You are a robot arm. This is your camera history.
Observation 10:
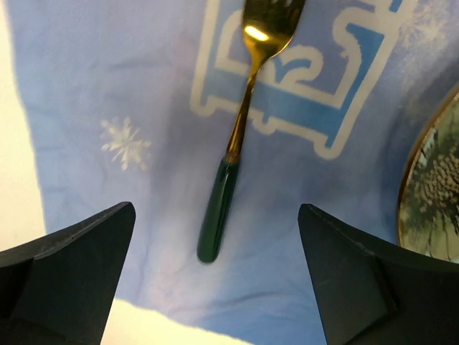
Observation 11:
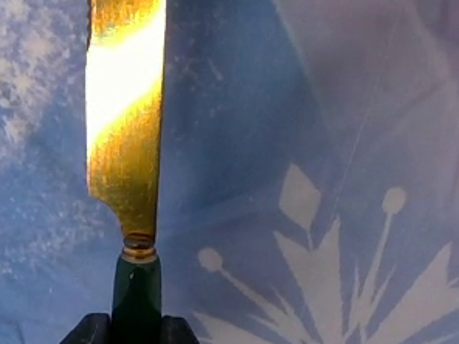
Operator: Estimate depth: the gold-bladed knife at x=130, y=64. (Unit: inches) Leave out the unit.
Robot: 4.8
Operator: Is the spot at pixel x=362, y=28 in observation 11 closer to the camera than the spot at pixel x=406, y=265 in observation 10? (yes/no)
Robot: no
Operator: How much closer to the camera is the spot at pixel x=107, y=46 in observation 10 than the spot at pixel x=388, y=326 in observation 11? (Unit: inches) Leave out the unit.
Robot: 1.7
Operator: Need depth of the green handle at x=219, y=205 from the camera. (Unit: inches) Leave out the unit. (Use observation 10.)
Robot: 6.6
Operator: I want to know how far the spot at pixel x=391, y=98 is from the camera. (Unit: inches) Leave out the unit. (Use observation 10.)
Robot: 4.8
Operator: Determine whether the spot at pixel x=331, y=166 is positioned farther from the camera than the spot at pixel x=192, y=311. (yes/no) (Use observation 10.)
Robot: no
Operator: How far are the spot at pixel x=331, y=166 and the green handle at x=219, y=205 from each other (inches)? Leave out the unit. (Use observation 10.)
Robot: 2.7
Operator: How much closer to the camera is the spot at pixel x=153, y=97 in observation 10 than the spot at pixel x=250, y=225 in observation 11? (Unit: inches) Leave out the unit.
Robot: 1.1
